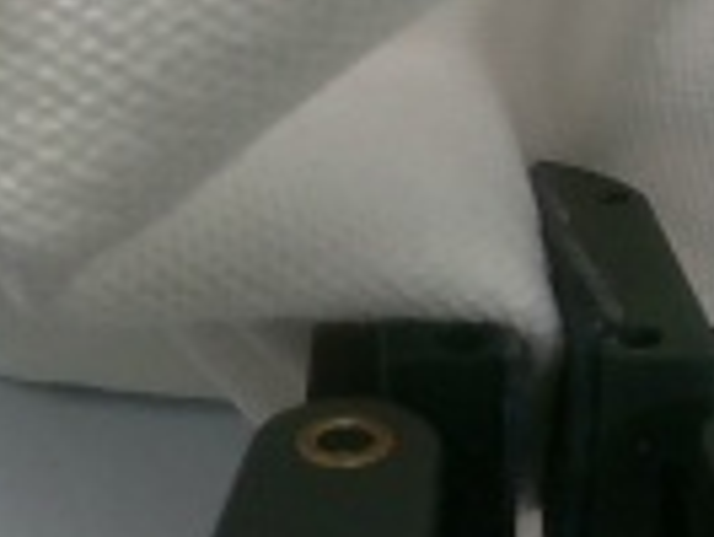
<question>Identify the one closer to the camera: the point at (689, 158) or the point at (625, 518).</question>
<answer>point at (625, 518)</answer>
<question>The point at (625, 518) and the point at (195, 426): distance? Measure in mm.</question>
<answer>48</answer>
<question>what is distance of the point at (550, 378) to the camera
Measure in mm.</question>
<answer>93</answer>
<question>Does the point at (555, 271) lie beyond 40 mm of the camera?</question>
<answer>yes</answer>
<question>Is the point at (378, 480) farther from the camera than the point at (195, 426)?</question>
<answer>no</answer>
